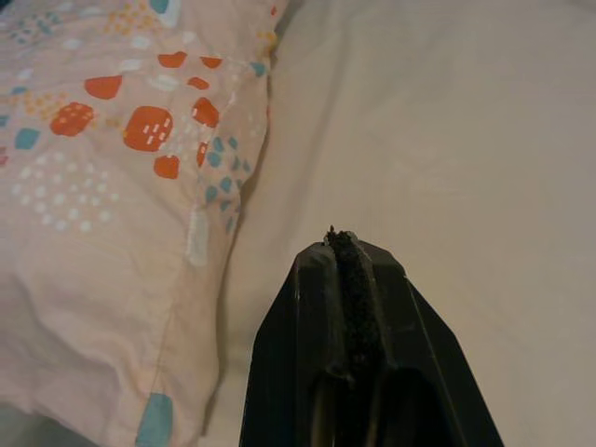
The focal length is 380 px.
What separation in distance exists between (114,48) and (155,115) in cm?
8.6

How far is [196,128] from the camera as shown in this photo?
0.325 metres

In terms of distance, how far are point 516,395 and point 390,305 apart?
30.5 cm

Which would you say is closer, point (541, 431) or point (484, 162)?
point (541, 431)

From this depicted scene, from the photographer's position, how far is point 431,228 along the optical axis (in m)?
0.391

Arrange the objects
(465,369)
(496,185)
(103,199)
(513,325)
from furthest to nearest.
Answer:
(496,185) > (513,325) > (103,199) > (465,369)

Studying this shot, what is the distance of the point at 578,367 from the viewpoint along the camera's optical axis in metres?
0.308

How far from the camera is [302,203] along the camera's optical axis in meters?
0.413

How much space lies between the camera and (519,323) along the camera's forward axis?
0.332m

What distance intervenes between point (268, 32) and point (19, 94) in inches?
11.53

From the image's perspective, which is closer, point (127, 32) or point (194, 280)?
point (194, 280)

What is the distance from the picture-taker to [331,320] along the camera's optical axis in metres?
0.067

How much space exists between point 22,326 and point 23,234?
0.064 meters

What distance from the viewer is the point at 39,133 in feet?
0.907

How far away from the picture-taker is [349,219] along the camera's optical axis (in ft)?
1.317

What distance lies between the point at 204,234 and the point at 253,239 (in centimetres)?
10.3

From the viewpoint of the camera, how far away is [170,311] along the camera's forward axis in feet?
0.842

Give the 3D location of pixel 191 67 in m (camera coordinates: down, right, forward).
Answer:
(-0.138, -0.098, 0.347)

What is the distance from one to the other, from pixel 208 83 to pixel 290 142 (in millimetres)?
139

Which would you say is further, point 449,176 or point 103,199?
point 449,176

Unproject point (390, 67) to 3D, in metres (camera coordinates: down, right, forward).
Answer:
(-0.214, 0.133, 0.539)

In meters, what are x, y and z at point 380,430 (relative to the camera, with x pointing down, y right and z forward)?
(0.037, 0.014, 0.064)

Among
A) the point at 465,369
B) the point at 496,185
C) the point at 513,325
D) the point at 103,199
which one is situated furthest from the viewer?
the point at 496,185
